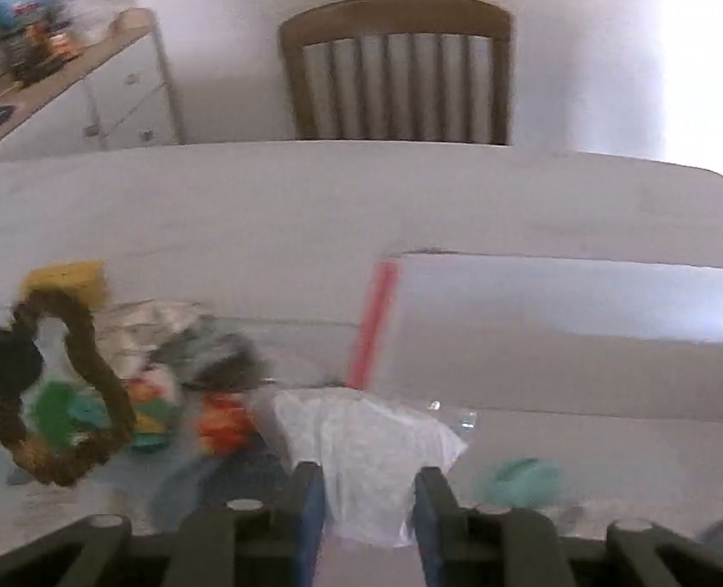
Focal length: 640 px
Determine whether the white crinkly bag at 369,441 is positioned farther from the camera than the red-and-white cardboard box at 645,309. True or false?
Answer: false
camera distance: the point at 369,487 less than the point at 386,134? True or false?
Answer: true
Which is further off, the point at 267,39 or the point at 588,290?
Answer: the point at 267,39
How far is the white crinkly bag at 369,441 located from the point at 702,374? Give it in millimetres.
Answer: ~257 millimeters
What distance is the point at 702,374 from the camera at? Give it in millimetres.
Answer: ~328 millimeters
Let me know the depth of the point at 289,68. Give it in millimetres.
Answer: ~1215 millimeters
